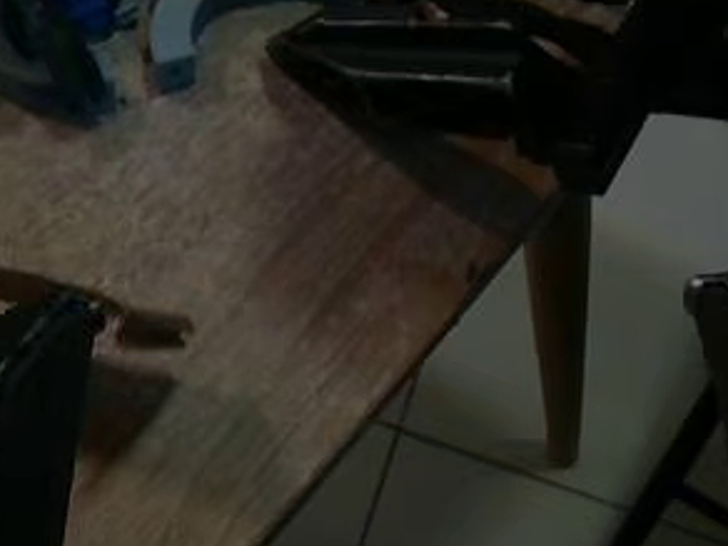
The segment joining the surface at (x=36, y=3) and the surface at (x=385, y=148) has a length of eighty millimetres.
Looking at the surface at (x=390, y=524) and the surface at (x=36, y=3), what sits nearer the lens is the surface at (x=36, y=3).
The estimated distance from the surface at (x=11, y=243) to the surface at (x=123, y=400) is forty-one millimetres.
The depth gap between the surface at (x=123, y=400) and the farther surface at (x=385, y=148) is forty-one millimetres.
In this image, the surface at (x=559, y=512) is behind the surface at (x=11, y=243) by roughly seven hundred thirty-two millimetres.
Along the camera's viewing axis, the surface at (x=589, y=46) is two hundred six millimetres out.
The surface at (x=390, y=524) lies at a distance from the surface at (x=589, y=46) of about seven hundred forty-two millimetres.
